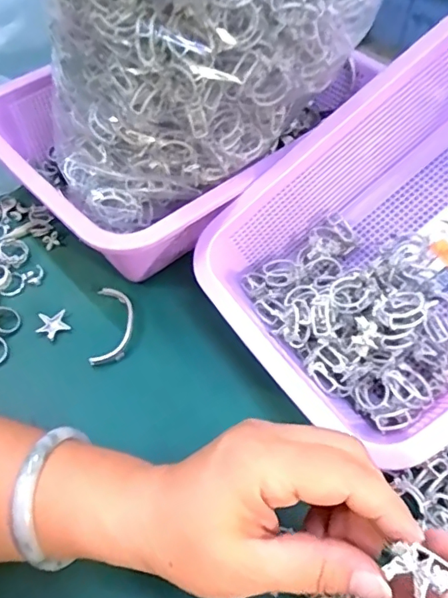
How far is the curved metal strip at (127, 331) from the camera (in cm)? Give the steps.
Edge pixels: (111, 287), (100, 365)
Physical size ≈ 5.7 cm
Size in the image = √((111 - 100)² + (365 - 287)²) = 79 px
Focal length ≈ 520 px
Depth = focal length · physical size / size in the image = 520 · 5.7 / 79 = 37.5 cm
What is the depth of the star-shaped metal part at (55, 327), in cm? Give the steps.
Edge pixels: (36, 329), (70, 329)
Physical size ≈ 2.5 cm
Size in the image = 70 - 36 = 34 px
Depth = focal length · physical size / size in the image = 520 · 2.5 / 34 = 38.2 cm
